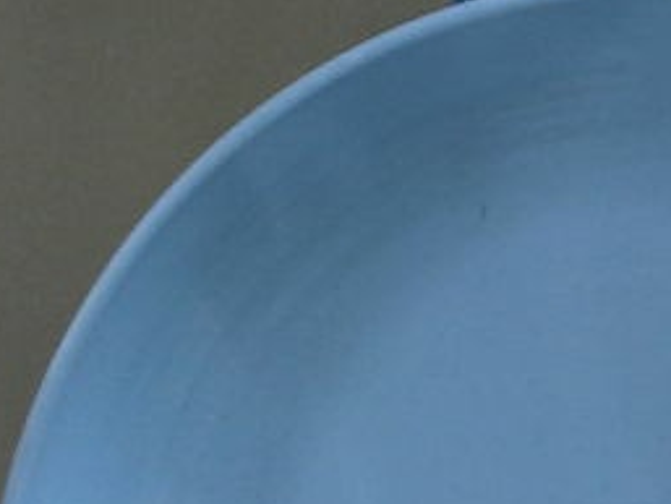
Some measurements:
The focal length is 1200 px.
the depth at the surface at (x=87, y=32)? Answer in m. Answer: 0.234 m
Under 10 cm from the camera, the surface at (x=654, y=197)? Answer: No
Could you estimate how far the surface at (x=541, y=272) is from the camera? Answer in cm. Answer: 19.1 cm
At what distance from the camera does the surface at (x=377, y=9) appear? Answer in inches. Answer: 8.3 in
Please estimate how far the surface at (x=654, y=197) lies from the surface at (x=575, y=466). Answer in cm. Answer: 4.4 cm
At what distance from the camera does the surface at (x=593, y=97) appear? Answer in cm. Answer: 18.2 cm
